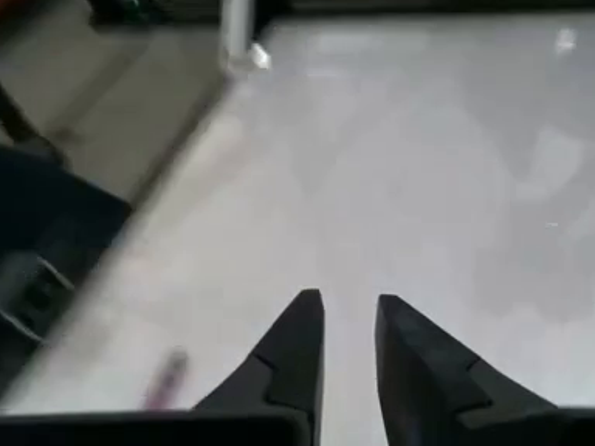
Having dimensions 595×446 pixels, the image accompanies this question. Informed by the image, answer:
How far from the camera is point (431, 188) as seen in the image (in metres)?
0.391

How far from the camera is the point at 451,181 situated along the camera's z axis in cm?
39.1

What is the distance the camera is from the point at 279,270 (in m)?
0.357

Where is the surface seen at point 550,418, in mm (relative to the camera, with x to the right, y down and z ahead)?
(22, 17, 43)

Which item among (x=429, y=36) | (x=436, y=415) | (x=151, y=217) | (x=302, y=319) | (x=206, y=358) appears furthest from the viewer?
(x=429, y=36)

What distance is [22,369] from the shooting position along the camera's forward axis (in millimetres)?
332

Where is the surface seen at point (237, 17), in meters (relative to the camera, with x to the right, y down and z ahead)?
(-0.062, -0.214, 0.530)

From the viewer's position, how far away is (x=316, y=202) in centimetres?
39.4

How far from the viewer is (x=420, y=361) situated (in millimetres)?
73

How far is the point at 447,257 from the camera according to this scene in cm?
34.4

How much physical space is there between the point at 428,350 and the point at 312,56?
1.691ft

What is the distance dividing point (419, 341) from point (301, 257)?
28.3 cm

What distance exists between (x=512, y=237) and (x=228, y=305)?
200mm

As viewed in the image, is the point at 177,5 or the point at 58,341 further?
the point at 177,5

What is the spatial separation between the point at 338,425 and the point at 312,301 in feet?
0.655

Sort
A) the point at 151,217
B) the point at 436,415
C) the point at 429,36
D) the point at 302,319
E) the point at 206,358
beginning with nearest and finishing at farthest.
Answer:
the point at 436,415, the point at 302,319, the point at 206,358, the point at 151,217, the point at 429,36

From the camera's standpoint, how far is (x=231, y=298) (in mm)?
348

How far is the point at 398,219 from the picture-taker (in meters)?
0.375

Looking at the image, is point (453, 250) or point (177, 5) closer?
point (453, 250)

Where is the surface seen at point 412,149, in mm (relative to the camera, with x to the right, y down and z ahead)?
(95, -60, 417)

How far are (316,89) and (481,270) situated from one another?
257 mm

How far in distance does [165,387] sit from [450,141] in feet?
0.946
